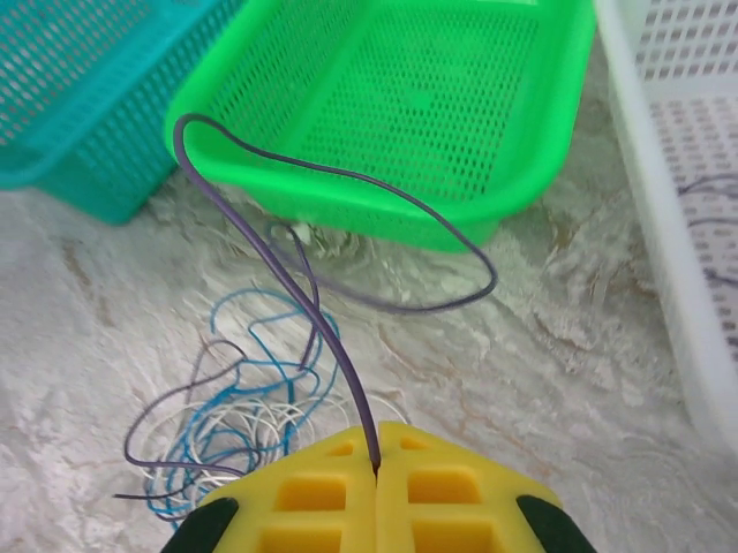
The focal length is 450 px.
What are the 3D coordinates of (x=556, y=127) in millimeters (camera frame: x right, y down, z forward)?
(102, -82, 245)

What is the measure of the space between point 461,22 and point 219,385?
412 millimetres

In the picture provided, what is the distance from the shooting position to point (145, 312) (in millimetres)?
352

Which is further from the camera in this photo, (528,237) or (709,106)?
(709,106)

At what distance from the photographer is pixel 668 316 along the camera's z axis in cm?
26.8

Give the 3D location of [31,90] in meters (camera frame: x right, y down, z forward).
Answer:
(-0.360, -0.198, 0.473)

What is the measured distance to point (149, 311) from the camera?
0.351m

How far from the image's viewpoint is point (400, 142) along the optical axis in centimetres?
38.7

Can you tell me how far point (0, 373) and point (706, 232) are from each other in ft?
1.721

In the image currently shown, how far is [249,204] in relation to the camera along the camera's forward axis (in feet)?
1.271

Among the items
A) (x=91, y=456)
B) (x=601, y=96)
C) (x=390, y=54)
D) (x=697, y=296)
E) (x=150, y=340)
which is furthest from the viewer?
(x=390, y=54)

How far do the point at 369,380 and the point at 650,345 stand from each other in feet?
0.580

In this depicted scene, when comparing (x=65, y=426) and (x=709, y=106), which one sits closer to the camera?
(x=65, y=426)

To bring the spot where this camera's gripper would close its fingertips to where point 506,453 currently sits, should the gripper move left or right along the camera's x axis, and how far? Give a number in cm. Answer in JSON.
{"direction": "right", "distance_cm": 7.8}

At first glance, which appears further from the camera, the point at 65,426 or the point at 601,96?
the point at 601,96

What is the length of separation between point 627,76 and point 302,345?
25.5 centimetres

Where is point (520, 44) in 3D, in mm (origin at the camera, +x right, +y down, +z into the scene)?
(141, -220, 421)

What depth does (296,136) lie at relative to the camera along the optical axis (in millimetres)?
408

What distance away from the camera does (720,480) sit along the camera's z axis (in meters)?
0.236

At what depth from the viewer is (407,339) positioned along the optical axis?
305 millimetres

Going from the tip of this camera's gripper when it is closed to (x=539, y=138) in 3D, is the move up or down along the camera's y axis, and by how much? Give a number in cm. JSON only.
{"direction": "up", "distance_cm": 11.4}

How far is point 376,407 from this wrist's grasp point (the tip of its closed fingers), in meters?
0.199

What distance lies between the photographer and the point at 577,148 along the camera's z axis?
14.09 inches

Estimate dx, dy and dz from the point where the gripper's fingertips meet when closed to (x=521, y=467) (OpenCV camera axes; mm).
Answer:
(85, 73, 162)

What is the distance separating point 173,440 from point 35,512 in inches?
3.84

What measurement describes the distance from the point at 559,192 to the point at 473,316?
122mm

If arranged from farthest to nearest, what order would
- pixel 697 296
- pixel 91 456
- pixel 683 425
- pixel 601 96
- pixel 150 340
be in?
pixel 601 96 > pixel 150 340 > pixel 91 456 > pixel 683 425 > pixel 697 296
